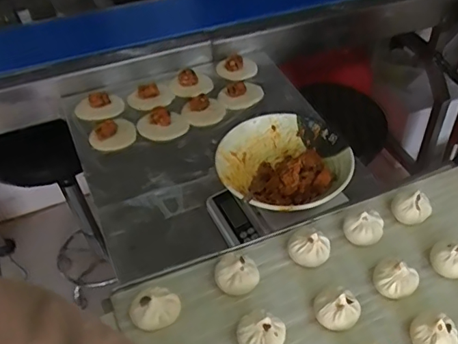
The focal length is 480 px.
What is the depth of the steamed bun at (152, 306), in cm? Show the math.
Opposite edges: (129, 309), (181, 308)
Real size ≈ 6.3 cm
Apparent size = sqrt((181 - 129)^2 + (309 - 308)^2) = 52 px
Depth = focal length * real size / apparent size = 480 * 6.3 / 52 = 58.2 cm
